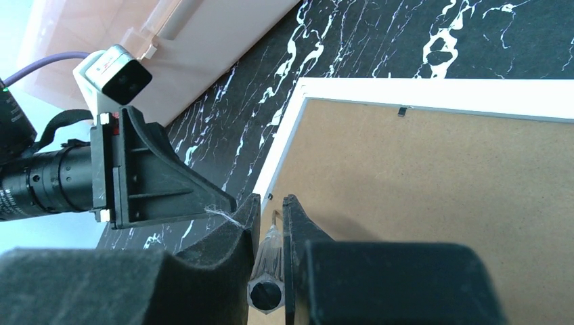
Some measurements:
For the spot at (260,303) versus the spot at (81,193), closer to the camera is the spot at (260,303).
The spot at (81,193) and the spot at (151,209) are 60 mm apart.
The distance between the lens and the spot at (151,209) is 241 mm.
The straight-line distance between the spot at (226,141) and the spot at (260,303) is 285 mm.
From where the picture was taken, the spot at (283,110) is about 302 mm away.
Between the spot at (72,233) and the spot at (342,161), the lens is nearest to the spot at (342,161).
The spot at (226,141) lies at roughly 365 mm from the camera.
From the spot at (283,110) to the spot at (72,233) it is 586 mm.
